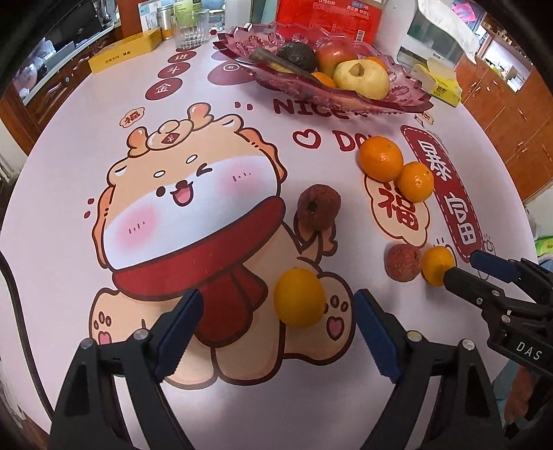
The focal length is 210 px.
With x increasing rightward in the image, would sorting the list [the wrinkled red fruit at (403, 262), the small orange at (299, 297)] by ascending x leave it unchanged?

No

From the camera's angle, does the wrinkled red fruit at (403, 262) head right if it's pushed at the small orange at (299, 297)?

No

